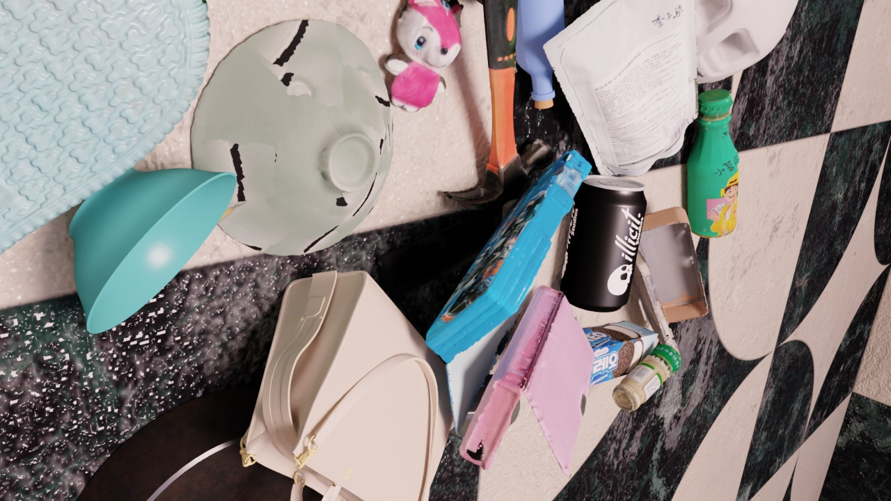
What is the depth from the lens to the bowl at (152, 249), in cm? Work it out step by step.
Opposite edges: (87, 328), (236, 179)
Physical size across the view ≈ 12.5 cm
Apparent size = √((236 − 87)² + (328 − 179)²) = 211 px
Focal length ≈ 640 px
Depth = focal length × physical size / apparent size = 640 × 12.5 / 211 = 37.9 cm
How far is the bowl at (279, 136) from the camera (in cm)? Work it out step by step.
Opposite edges: (291, 20), (291, 255)
Physical size across the view ≈ 16.8 cm
Apparent size = 255 − 20 = 235 px
Depth = focal length × physical size / apparent size = 640 × 16.8 / 235 = 45.8 cm
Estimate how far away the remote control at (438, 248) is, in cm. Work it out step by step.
Opposite edges: (377, 280), (498, 223)
Physical size across the view ≈ 12.7 cm
Apparent size = √((498 − 377)² + (280 − 223)²) = 134 px
Depth = focal length × physical size / apparent size = 640 × 12.7 / 134 = 60.7 cm
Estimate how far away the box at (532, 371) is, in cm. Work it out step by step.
Opposite edges: (563, 293), (482, 468)
Physical size across the view ≈ 18.5 cm
Apparent size = √((563 − 482)² + (468 − 293)²) = 193 px
Depth = focal length × physical size / apparent size = 640 × 18.5 / 193 = 61.3 cm
